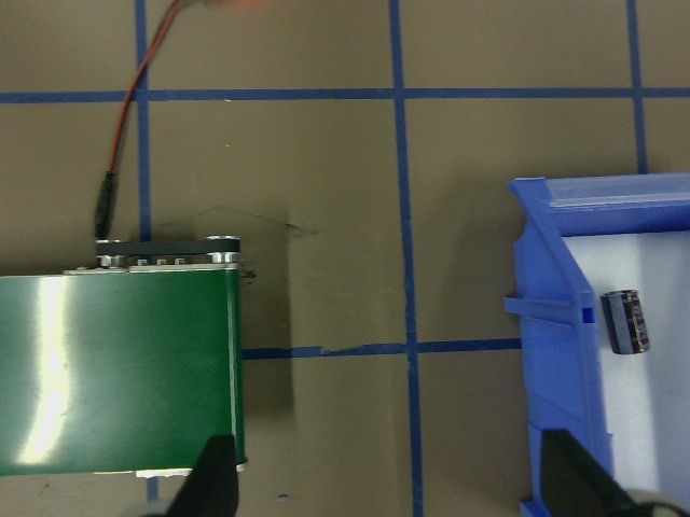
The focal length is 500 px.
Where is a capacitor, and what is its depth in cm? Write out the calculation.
Position in the image: (623, 317)
Edge pixels: (619, 291), (632, 353)
Size in the image = sqrt((632 - 619)^2 + (353 - 291)^2) = 63 px
Real size: about 5.8 cm
Depth = focal length * real size / size in the image = 500 * 5.8 / 63 = 46.0 cm
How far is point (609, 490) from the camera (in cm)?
11.1
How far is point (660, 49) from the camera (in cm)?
49.1
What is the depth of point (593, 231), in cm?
45.8
